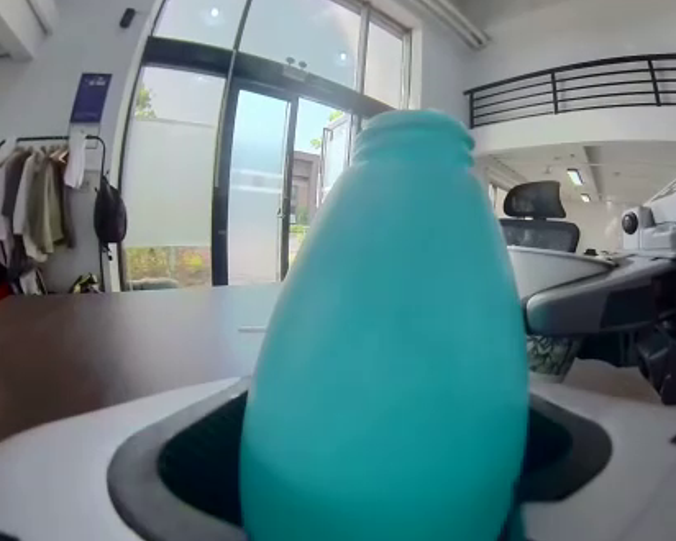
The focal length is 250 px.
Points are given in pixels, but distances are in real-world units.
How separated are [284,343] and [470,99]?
4.928 meters

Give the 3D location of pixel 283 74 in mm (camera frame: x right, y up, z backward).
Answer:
(-623, 2024, -2139)

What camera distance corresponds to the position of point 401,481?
5.0cm

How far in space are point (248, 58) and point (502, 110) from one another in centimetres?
369.0

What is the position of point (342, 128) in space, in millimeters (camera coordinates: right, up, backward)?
(23, 1815, -2882)

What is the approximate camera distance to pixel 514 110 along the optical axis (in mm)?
2814

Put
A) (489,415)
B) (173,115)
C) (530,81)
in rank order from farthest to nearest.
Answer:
(530,81) → (173,115) → (489,415)

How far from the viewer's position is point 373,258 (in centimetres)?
6.4

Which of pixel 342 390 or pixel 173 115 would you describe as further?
pixel 173 115

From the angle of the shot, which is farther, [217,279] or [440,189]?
[217,279]

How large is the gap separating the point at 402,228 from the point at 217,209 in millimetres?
2408

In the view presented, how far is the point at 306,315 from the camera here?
0.067m

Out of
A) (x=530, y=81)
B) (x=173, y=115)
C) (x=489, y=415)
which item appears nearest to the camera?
(x=489, y=415)

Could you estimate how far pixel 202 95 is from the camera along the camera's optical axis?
1888 mm

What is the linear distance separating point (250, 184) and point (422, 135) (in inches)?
101.32

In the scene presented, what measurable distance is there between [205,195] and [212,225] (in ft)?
0.926

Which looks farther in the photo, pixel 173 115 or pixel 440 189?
pixel 173 115

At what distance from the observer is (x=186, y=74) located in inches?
68.64

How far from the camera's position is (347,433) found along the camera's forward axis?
5.6 centimetres

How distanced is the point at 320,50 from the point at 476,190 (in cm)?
351.5

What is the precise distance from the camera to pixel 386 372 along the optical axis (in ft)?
0.190

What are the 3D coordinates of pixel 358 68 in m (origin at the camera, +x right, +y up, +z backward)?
(0.211, 2.685, -2.682)

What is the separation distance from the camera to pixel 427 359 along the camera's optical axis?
0.056 metres
